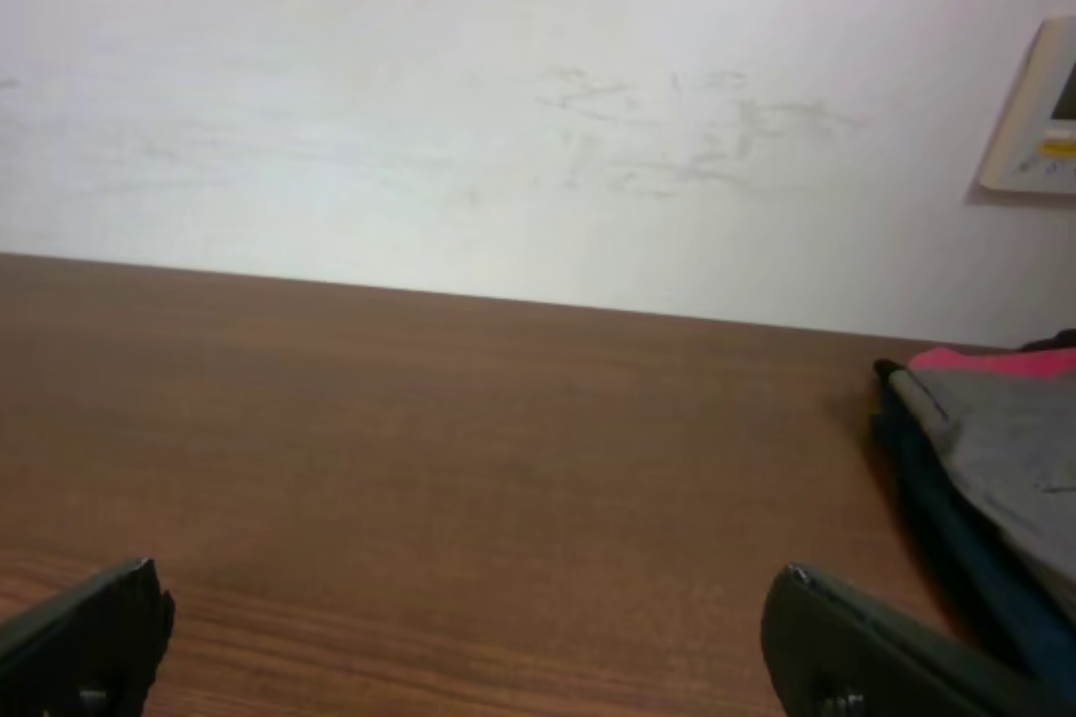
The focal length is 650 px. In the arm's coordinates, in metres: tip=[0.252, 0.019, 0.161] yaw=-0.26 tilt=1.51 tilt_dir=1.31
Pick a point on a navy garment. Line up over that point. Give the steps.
Navy garment: pixel (1017, 618)
Where the gripper would land: below the image
Gap right in the image ≈ 0.254 m
Gap up in the image ≈ 0.135 m
Image right, in the arm's axes = (cos(yaw), sin(yaw)) = (cos(-0.26), sin(-0.26)) = (0.966, -0.257)
Image up, in the arm's axes = (-sin(yaw), cos(yaw)) = (0.257, 0.966)
Move = gap right × image right + gap up × image up = 0.254 × (0.966, -0.257) + 0.135 × (0.257, 0.966) = (0.280, 0.065) m
Goal = tip + move = (0.252, 0.019) + (0.280, 0.065) = (0.532, 0.084) m
Distance to move = √(0.280² + 0.065²) = 0.287 m
Lined up before moving (within 0.02 m)? 0.287 ≥ 0.02, so no
